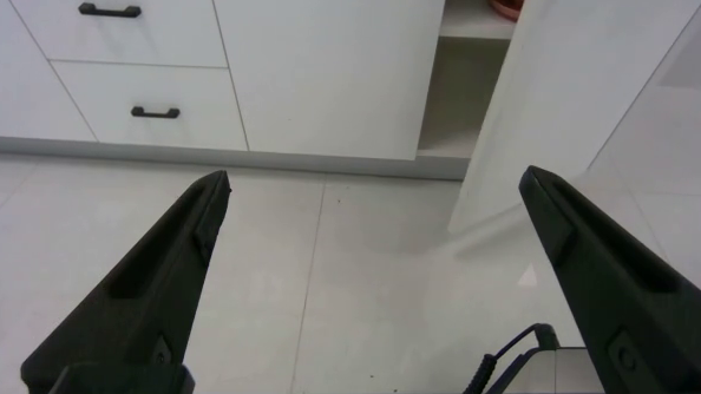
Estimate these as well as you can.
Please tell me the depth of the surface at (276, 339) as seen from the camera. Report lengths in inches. around 27.8 inches
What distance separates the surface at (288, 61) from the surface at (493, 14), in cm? around 38.4 centimetres
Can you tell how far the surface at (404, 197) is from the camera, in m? around 0.934 metres
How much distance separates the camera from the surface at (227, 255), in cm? around 82.3 centimetres
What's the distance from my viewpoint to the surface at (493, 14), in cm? around 70.4 centimetres
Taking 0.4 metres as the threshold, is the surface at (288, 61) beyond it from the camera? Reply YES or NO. YES
